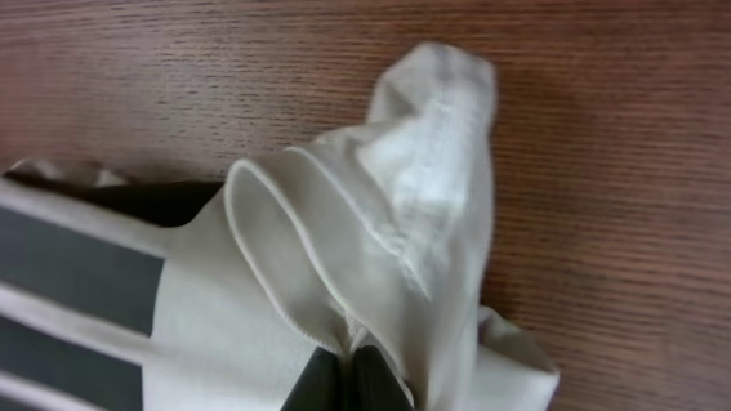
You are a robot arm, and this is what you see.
Measured from the camera, pixel (x=624, y=251) is 124 millimetres away.
Measured from the camera, pixel (x=638, y=333) is 127 millimetres away.
Measured from the camera, pixel (x=730, y=138) is 113 millimetres away.
Measured from the camera, pixel (x=246, y=146) is 148 millimetres away.
